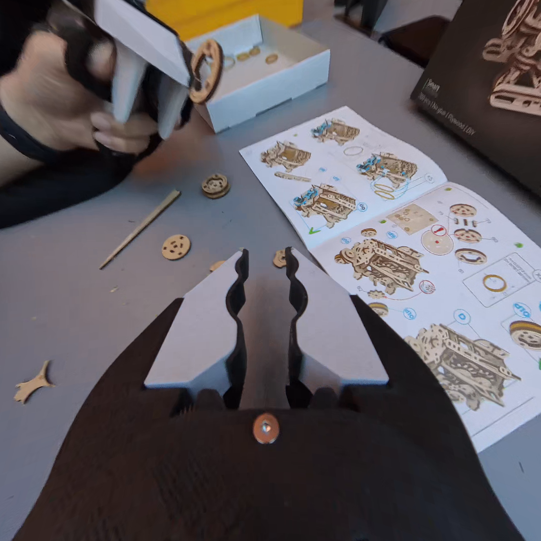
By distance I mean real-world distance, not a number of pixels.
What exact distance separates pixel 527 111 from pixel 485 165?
0.043 metres

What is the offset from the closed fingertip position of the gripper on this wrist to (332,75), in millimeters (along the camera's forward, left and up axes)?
(154, -86, 250)

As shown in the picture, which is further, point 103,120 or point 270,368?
point 103,120

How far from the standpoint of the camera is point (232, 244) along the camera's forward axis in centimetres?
20.0

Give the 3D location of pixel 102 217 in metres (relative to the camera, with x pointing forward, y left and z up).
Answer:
(0.235, 0.174, 0.054)

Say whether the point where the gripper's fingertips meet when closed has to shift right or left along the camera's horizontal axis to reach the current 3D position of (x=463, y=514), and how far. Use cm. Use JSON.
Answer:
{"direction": "right", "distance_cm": 3.5}

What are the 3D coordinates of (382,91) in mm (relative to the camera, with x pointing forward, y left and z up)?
(277, -137, 218)

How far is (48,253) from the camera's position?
22.1cm

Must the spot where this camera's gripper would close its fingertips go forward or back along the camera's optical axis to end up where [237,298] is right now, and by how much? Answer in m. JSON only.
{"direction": "back", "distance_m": 0.050}

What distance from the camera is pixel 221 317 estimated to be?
8.4cm

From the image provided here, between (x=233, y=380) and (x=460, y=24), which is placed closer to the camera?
(x=233, y=380)

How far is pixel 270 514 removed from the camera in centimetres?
3.9

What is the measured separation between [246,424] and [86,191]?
0.297 m

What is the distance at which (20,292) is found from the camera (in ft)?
0.666

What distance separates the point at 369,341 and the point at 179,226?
0.197 meters

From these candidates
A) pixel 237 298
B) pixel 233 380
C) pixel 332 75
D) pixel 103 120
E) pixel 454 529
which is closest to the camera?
pixel 454 529

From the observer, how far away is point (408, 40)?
0.324 meters

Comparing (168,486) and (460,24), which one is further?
(460,24)

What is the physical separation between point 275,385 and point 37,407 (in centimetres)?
16.5

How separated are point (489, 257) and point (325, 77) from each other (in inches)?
11.31

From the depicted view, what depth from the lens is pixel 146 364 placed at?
68 mm

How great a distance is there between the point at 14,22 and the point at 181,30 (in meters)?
0.291

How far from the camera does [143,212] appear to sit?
0.231 metres

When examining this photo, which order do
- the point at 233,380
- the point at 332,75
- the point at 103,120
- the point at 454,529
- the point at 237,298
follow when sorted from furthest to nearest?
the point at 332,75 → the point at 103,120 → the point at 237,298 → the point at 233,380 → the point at 454,529

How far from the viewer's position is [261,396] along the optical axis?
14.4cm

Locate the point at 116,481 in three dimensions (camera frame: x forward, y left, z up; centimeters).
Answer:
(4.3, 2.9, -4.0)

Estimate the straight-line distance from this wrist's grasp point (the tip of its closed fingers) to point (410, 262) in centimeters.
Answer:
10.6
